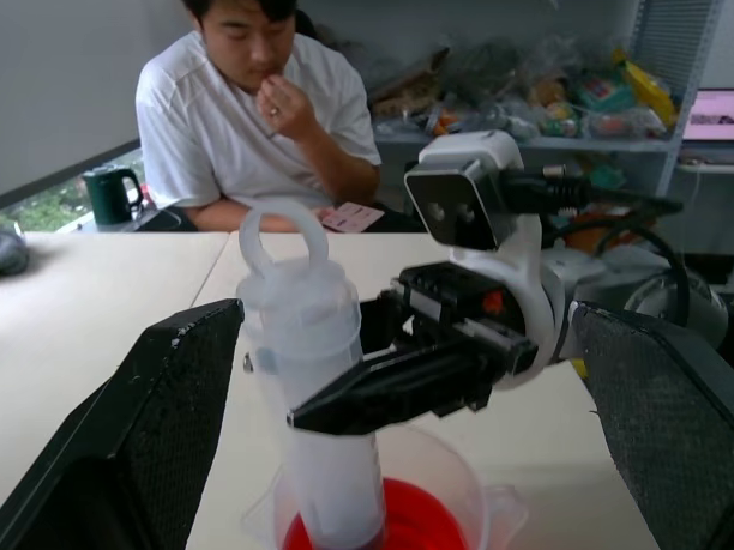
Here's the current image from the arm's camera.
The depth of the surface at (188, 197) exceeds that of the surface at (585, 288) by 0.68 meters.
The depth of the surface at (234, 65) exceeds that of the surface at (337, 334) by 0.68 meters.
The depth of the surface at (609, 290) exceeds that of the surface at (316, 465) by 0.06 meters.
